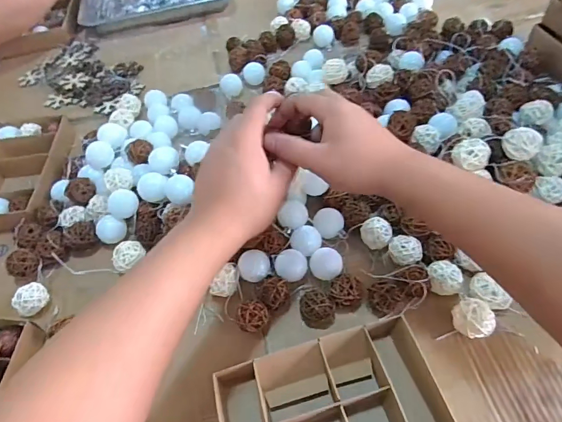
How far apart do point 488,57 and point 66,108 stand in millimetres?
727

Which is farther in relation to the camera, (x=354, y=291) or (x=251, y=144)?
(x=354, y=291)

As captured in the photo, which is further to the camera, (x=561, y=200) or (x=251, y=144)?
(x=561, y=200)

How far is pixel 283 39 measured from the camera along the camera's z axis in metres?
0.777

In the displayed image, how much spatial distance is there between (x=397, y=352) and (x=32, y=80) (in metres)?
0.812

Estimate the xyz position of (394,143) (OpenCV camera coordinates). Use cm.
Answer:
(9.8, -5.9, 34.3)

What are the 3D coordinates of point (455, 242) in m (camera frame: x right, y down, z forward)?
(0.143, 0.026, 0.327)

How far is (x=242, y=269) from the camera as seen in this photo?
1.572ft

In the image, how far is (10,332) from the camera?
453mm

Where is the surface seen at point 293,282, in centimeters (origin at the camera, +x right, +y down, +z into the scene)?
(1.6, 8.8, 49.2)

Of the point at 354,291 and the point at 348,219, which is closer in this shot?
the point at 354,291

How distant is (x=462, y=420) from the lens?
39.5 cm

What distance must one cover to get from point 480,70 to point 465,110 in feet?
0.390

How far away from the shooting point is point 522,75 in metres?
0.593

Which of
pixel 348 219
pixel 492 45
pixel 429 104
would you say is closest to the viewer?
pixel 348 219

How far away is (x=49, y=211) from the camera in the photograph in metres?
0.560

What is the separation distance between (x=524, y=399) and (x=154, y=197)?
48.0 centimetres

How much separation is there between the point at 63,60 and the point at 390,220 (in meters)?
0.712

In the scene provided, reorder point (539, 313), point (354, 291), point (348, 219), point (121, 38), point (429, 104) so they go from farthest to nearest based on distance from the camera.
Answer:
point (121, 38) > point (429, 104) > point (348, 219) > point (354, 291) > point (539, 313)

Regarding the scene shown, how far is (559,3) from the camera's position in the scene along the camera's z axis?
1.942ft

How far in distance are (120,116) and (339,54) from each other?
425 mm

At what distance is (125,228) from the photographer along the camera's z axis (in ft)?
1.793

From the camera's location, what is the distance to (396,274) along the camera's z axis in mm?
458
